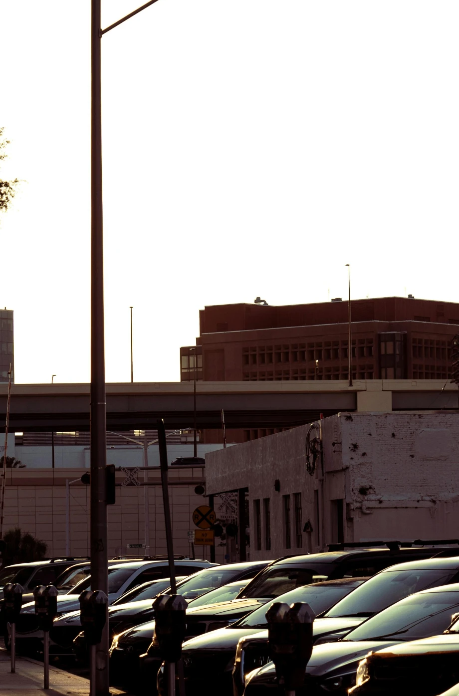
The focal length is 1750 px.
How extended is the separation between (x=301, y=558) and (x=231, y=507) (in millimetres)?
34147

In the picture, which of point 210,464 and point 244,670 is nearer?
point 244,670

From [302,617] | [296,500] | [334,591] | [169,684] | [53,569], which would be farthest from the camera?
[296,500]

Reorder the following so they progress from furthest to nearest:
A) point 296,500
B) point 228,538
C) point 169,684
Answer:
point 228,538 > point 296,500 > point 169,684

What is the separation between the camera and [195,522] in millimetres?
38416

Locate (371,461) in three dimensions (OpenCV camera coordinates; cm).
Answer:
(350, 280, 4304)

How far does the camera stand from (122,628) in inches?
962

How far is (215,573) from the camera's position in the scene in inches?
952

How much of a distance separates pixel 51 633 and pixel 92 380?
869 centimetres

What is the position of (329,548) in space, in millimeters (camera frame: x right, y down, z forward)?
(1375, 2759, 23925)

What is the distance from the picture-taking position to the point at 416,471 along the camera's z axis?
4305 centimetres

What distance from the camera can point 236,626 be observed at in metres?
17.4

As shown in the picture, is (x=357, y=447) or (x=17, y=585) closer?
(x=17, y=585)

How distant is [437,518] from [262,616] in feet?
86.2

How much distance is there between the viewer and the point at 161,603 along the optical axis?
45.9ft

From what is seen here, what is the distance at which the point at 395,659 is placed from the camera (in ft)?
38.6

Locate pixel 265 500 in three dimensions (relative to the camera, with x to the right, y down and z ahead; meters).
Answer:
(1.09, 4.67, 53.31)

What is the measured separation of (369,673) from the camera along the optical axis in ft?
39.2

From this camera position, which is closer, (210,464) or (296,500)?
(296,500)

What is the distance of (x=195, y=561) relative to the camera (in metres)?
30.9

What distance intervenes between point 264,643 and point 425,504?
28.1 m

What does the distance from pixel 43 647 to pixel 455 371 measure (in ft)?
172

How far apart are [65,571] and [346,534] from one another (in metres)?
9.85
